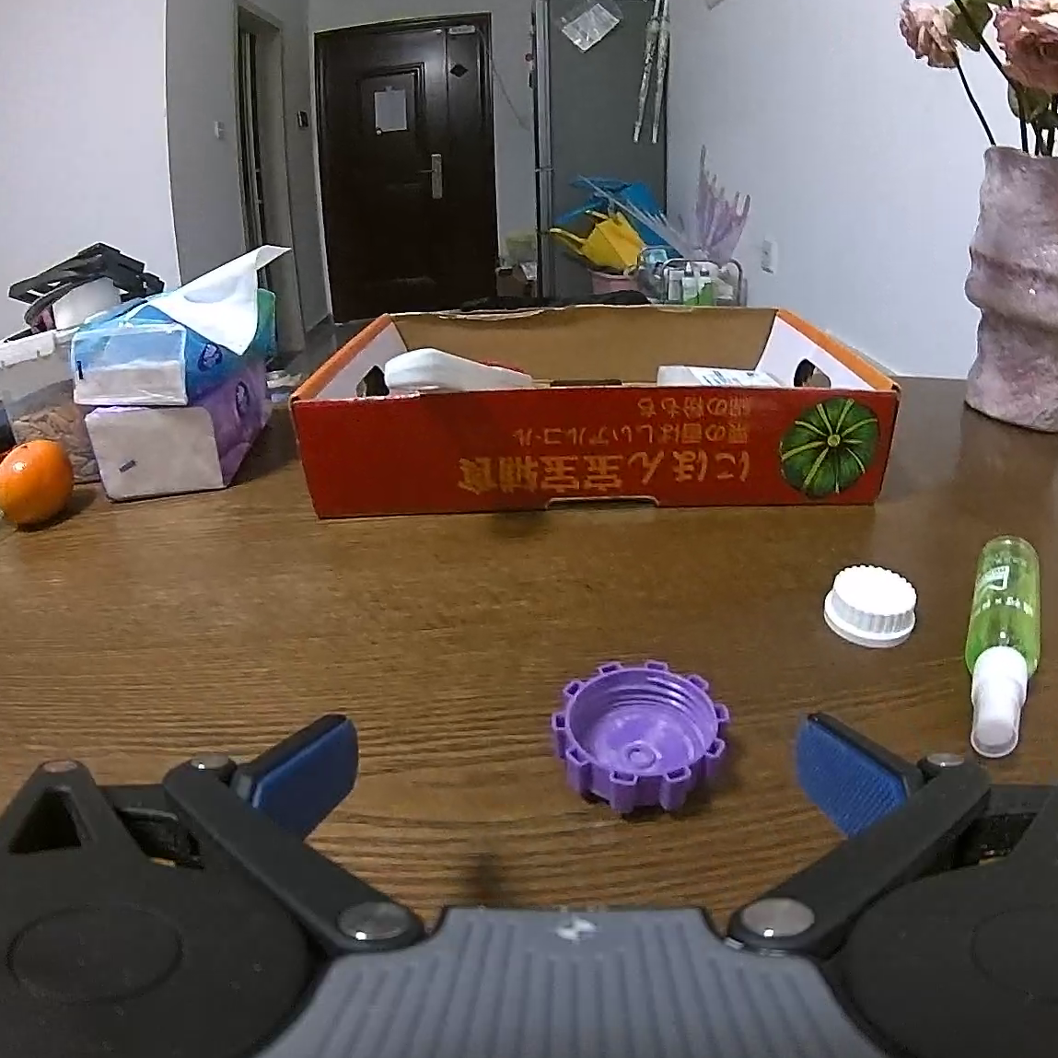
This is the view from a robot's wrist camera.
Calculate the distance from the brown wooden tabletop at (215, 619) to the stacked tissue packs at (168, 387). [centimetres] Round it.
18 cm

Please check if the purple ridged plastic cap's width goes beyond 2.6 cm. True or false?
True

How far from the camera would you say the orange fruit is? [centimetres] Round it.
36 cm

